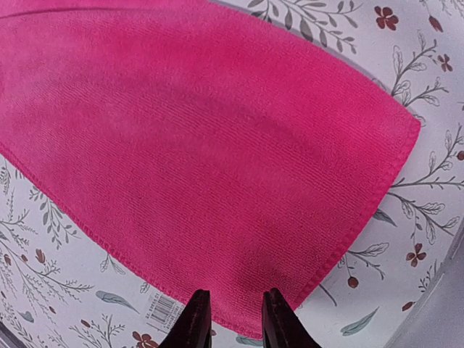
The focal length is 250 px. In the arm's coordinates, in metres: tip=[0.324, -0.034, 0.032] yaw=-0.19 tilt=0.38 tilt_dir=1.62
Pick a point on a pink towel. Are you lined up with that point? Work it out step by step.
Pink towel: at (218, 151)
Going straight down, the gripper lands at: (240, 272)
Offset right in the image ≈ -0.009 m
Offset up in the image ≈ 0.060 m
Image right, in the arm's axes = (cos(yaw), sin(yaw)) = (cos(-0.19), sin(-0.19)) = (0.982, -0.189)
Image up, in the arm's axes = (-sin(yaw), cos(yaw)) = (0.189, 0.982)
Move = offset right × image right + offset up × image up = -0.009 × (0.982, -0.189) + 0.060 × (0.189, 0.982) = (0.003, 0.061) m
New position = tip + move = (0.324, -0.034) + (0.003, 0.061) = (0.327, 0.027) m
Distance to move = √(0.003² + 0.061²) = 0.061 m
Lined up (within 0.02 m)? 0.061 ≥ 0.02, so no
